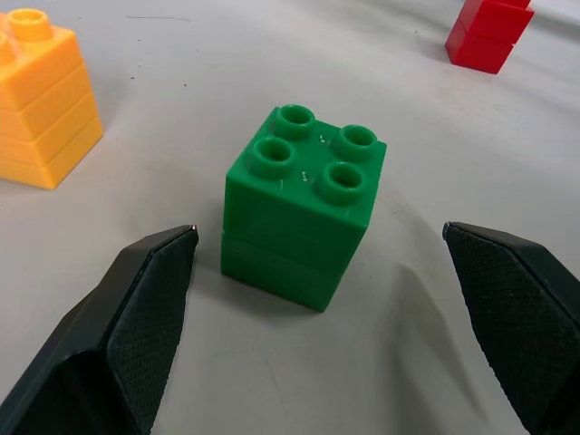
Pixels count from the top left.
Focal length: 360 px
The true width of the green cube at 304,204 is 0.032 metres.
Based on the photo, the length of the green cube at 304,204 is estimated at 0.048 metres.
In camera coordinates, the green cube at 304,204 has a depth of 0.076 metres.
